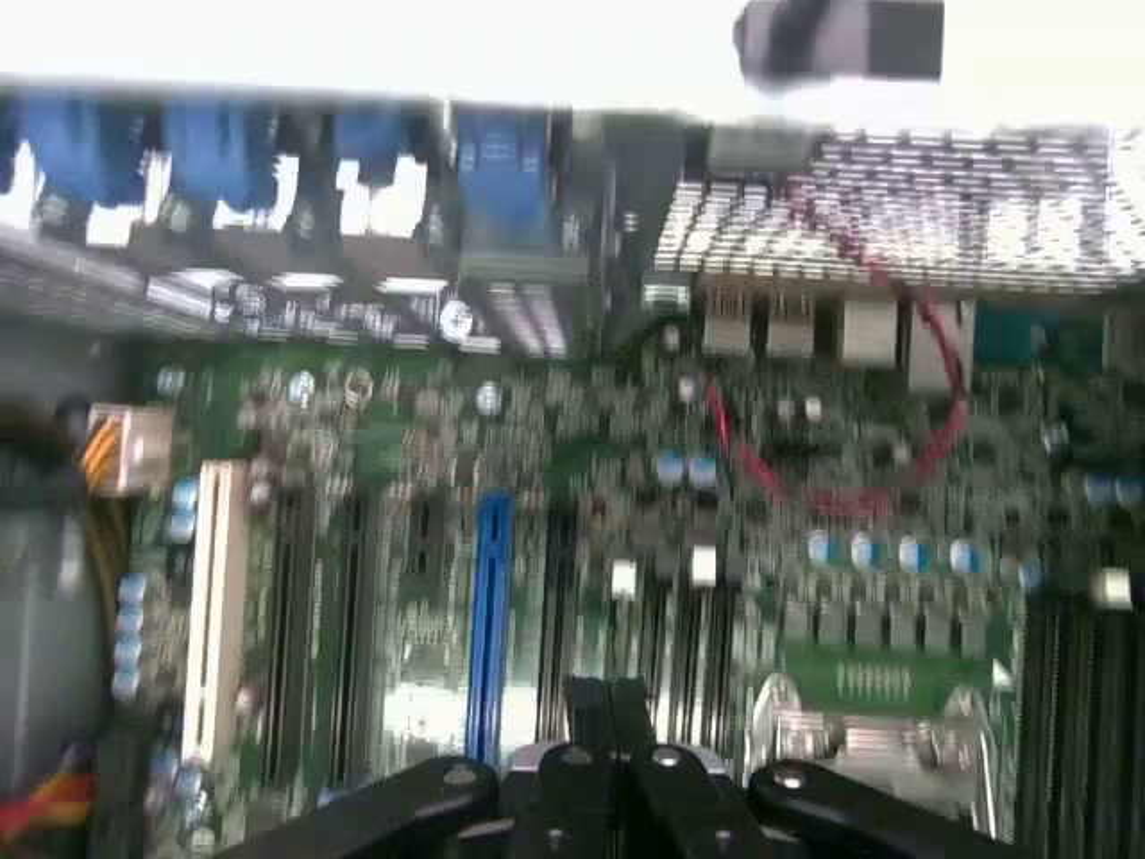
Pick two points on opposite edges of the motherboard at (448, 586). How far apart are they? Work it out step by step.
Physical span ≈ 27.4 cm
Opposite edges: (120, 593), (1043, 575)
Apparent span = √((1043 − 120)² + (593 − 575)²) = 923 px
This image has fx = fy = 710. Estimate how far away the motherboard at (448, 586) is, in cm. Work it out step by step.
Depth = focal length × physical span ÷ apparent span = 710 × 27.4 ÷ 923 = 21.1 cm
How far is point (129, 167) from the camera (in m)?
0.101
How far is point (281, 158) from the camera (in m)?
0.103
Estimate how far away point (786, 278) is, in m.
0.178
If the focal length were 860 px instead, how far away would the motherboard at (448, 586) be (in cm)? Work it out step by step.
Depth = focal length × physical span ÷ apparent span = 860 × 27.4 ÷ 923 = 25.5 cm
